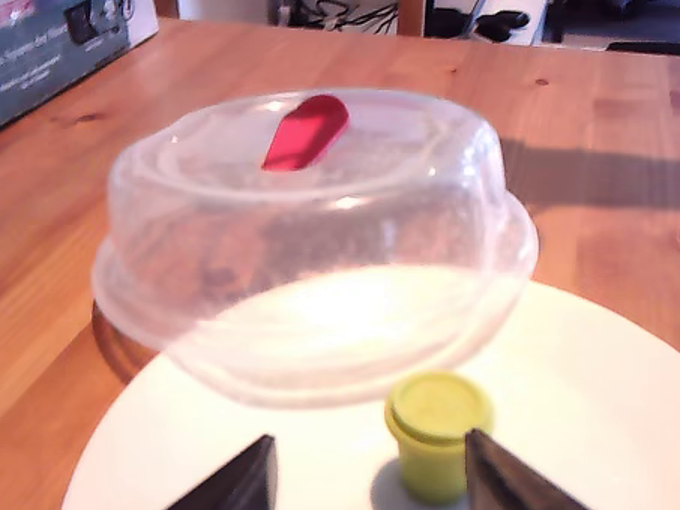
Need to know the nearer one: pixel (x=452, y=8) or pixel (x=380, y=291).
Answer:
pixel (x=380, y=291)
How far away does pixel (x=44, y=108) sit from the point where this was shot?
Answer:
18.7 inches
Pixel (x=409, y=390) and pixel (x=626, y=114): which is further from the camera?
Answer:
pixel (x=626, y=114)
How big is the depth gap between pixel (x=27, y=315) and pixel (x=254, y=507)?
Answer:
7.2 inches
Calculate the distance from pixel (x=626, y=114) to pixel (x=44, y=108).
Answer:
15.1 inches
